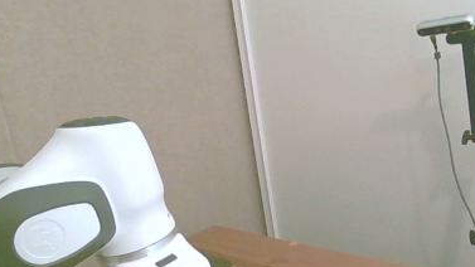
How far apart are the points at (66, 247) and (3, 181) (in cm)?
8.6
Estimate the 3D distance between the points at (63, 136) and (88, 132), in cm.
2.4
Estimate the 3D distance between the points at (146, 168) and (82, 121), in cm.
7.3
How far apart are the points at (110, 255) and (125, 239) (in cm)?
2.5
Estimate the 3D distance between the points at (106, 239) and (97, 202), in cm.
3.8
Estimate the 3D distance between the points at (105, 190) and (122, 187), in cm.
1.9
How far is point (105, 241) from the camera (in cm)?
46.0
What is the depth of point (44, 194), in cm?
42.5
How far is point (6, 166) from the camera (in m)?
0.529
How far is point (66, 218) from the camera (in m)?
0.431
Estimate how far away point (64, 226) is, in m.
0.432
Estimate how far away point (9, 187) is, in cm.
42.9
